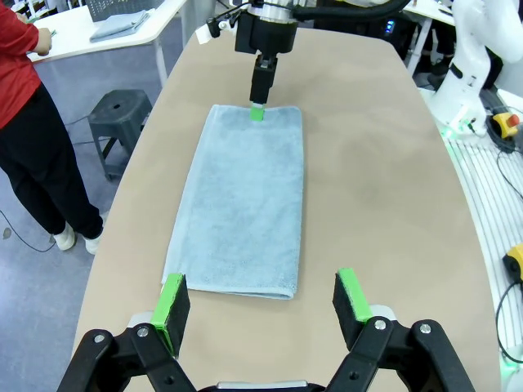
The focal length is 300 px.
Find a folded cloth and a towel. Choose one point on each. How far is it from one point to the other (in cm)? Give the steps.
Folded cloth: pixel (121, 27), depth ≈ 75.1 cm
Towel: pixel (241, 205), depth ≈ 42.5 cm
Offset across the image ≈ 69.3 cm
Depth offset = 75.1 - 42.5 = 32.6 cm
Distance = √(offset across the image² + depth offset²) = √(69.3² + 32.6²) = 76.6 cm
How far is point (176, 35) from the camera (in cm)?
245.1
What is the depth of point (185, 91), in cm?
58.5
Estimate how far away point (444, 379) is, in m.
0.063
